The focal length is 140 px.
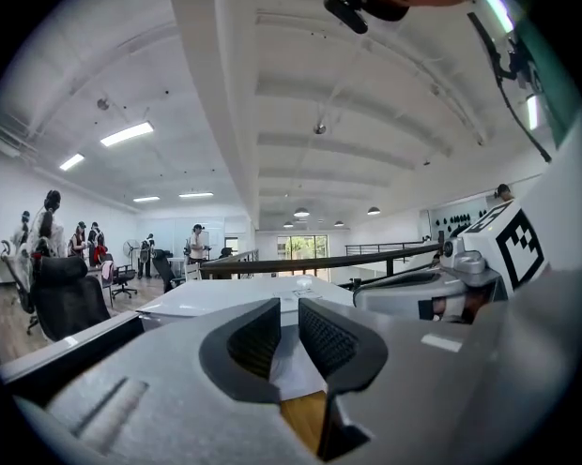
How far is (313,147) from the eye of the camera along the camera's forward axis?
10.837 ft

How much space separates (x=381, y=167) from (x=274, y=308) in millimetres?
5357

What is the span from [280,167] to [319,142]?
1398 mm

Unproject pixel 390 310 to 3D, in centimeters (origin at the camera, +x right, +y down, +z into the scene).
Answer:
(9.0, 7.1, 10.3)

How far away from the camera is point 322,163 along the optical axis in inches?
153.62

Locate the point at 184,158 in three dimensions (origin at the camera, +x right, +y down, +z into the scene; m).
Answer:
(-2.886, -1.995, 3.005)

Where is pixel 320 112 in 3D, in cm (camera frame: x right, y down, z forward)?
(59.6, -236.9, 225.8)

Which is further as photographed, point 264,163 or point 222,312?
point 264,163

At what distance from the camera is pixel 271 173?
4.241 meters

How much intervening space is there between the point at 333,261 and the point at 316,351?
101.6cm

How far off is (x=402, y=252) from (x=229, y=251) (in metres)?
2.707

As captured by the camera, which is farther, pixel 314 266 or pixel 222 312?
pixel 314 266

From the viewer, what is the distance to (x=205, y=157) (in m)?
3.172

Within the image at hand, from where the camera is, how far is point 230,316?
7.5 centimetres

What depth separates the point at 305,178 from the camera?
4454 millimetres

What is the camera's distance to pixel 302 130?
9.011ft

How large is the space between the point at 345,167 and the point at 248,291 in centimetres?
470.4

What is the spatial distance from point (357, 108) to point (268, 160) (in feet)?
8.355

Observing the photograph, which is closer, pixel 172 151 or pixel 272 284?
pixel 272 284

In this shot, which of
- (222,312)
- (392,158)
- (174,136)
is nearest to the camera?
(222,312)

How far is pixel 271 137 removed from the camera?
9.525 feet

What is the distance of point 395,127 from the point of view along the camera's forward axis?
233.9 centimetres

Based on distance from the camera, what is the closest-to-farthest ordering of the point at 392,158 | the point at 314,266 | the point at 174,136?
1. the point at 314,266
2. the point at 174,136
3. the point at 392,158
